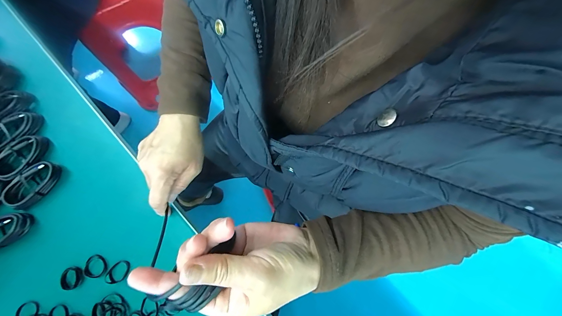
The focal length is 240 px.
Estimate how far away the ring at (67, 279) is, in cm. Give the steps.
Edges: (60, 278), (84, 278)
True size ≈ 3.1 cm
Size in the image = 84 − 60 = 24 px
Depth = focal length × true size ÷ size in the image = 240 × 3.1 ÷ 24 = 31.0 cm
